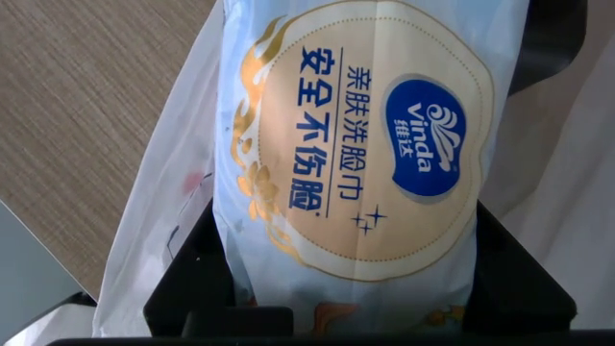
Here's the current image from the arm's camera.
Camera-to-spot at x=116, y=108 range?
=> That's 18.6 cm.
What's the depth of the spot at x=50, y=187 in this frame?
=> Looks like 17.7 cm.
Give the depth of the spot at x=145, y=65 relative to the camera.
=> 19.0 cm from the camera.
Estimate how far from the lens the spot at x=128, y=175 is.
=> Maybe 18.2 cm.
